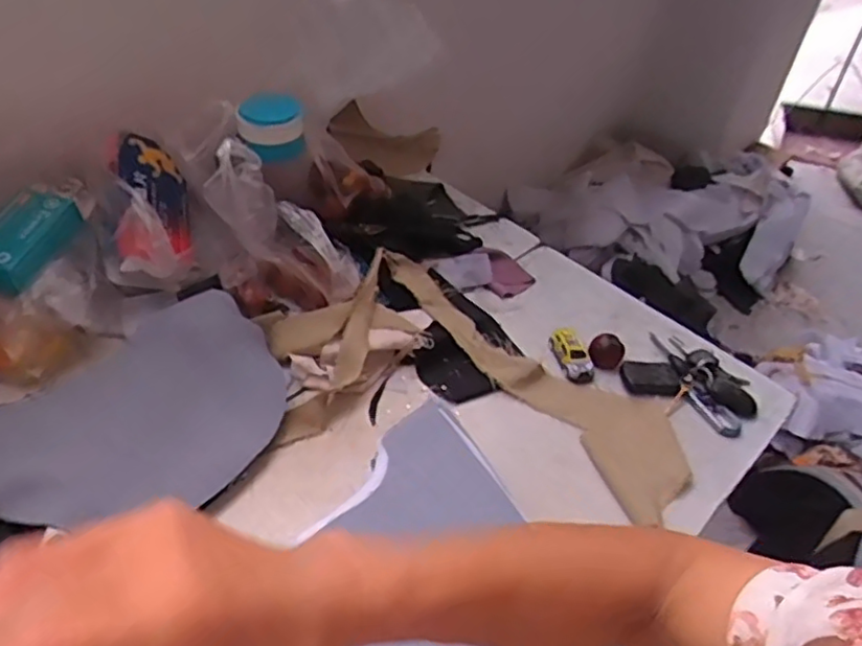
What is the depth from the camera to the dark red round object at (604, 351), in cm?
69.3
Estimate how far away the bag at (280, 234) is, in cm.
63.5
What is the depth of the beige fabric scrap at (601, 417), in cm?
68.5
